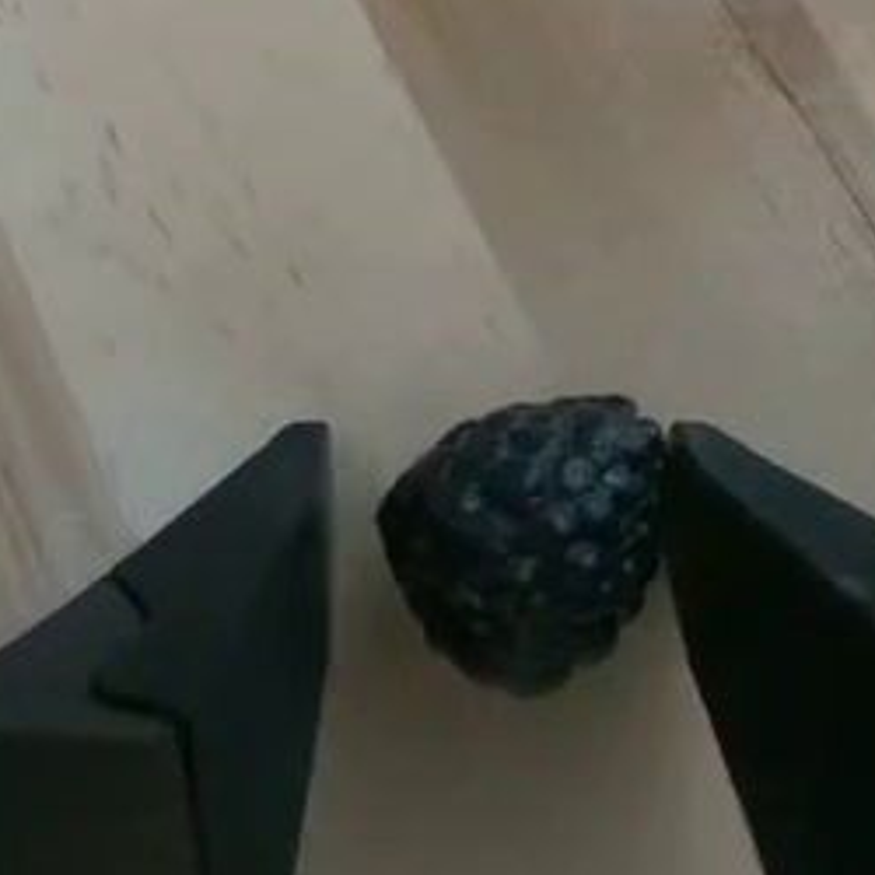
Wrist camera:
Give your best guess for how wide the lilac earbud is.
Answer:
No lilac earbud in view, so I can't say.
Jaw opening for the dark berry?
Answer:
Probably around 0.025 meters.
